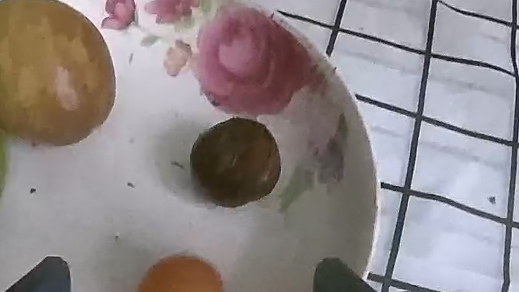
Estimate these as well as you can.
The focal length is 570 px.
Facing the camera, which way do I nudge the dark brown fruit at (235, 162) so it gets nearer the large yellow fruit at (40, 70), my right or left? right
Which way in the image would the large yellow fruit at (40, 70) need to slide to cover the dark brown fruit at (235, 162), right or left? right
If your eyes travel up the frame, which of the dark brown fruit at (235, 162) or the large yellow fruit at (40, 70) is the final one they meet? the large yellow fruit
